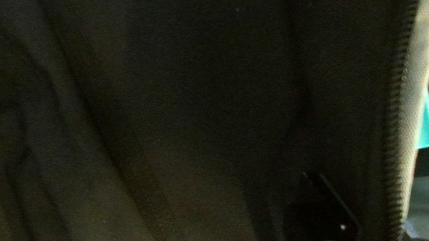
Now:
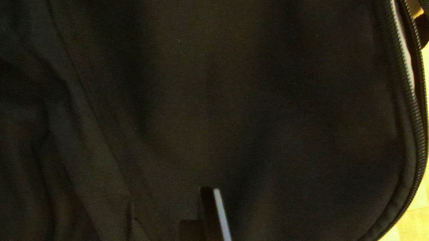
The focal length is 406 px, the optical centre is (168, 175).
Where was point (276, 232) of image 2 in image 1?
out of view
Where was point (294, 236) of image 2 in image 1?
out of view
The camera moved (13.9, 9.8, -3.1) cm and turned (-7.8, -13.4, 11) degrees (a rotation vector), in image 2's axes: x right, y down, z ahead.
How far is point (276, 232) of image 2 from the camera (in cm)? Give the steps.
Match in image 1: out of view, so can't triangulate
Depth: about 29.4 cm
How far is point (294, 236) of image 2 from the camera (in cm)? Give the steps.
Match in image 1: out of view, so can't triangulate
Depth: about 28.8 cm
